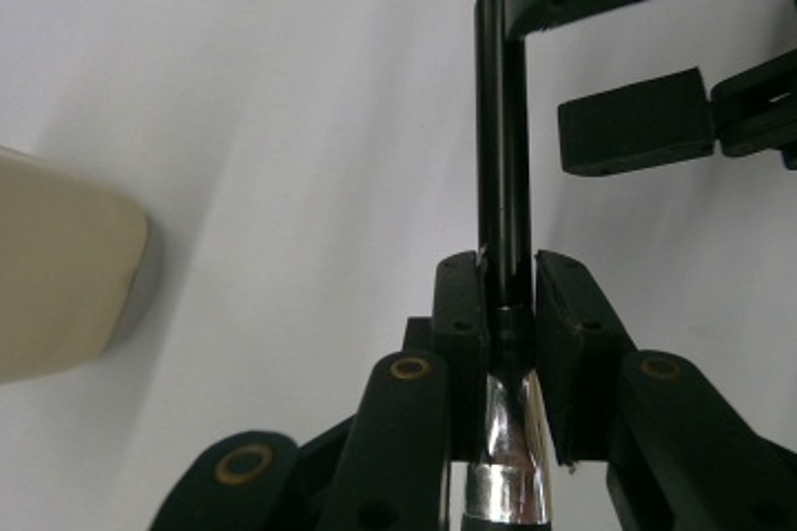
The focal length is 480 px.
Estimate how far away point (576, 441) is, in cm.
7.8
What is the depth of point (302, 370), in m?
0.203
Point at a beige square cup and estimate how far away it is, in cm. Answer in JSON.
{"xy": [56, 275], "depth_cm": 16.7}
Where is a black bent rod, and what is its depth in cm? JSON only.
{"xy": [503, 142], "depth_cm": 8.9}
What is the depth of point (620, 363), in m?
0.072
